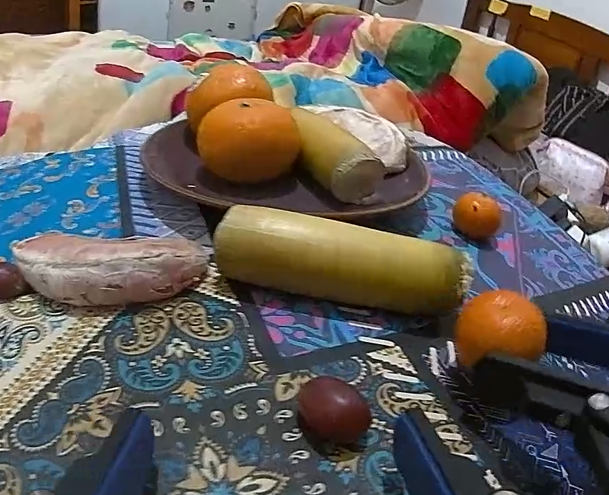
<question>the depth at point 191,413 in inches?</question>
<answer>5.2</answer>
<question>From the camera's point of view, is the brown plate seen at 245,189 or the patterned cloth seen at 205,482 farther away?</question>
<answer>brown plate</answer>
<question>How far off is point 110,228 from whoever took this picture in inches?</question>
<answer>8.6</answer>
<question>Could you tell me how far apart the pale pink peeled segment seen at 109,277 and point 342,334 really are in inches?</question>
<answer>3.9</answer>
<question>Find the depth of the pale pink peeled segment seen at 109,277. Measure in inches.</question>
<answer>6.4</answer>
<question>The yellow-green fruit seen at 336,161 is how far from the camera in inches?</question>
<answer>9.6</answer>
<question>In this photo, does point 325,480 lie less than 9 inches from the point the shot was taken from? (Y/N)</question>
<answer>Y</answer>
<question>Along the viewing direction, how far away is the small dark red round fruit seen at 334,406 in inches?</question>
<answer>5.1</answer>
